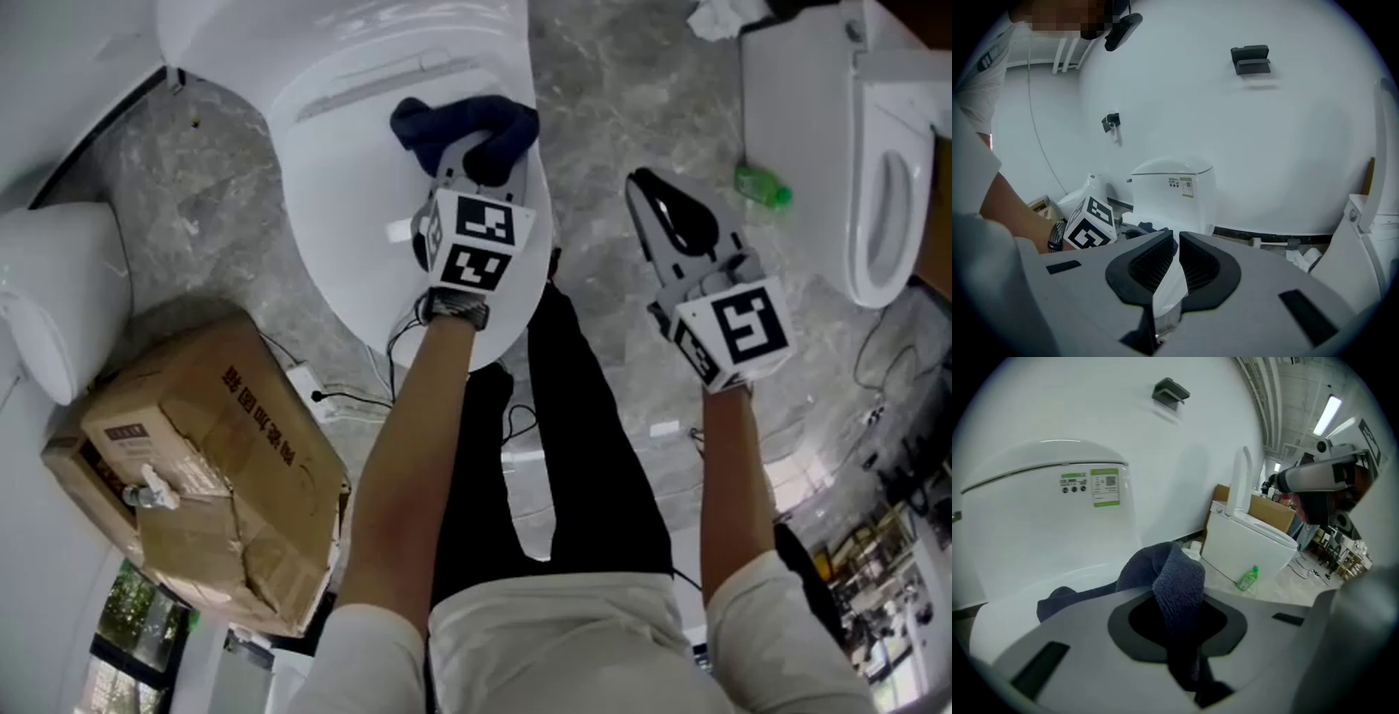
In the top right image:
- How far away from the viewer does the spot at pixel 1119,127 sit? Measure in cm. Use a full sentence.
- Along the camera's viewing axis, the spot at pixel 1119,127 is 85.1 centimetres out.
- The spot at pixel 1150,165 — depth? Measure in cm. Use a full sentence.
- The depth of the spot at pixel 1150,165 is 43.5 centimetres.
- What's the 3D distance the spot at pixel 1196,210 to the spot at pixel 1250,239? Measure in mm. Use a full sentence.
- distance from the spot at pixel 1196,210 to the spot at pixel 1250,239 is roughly 603 millimetres
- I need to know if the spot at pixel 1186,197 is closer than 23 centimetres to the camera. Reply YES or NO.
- NO.
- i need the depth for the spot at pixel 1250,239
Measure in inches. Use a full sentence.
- Seen from the camera, the spot at pixel 1250,239 lies at a depth of 23.4 inches.
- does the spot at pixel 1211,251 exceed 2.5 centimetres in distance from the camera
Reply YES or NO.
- YES.
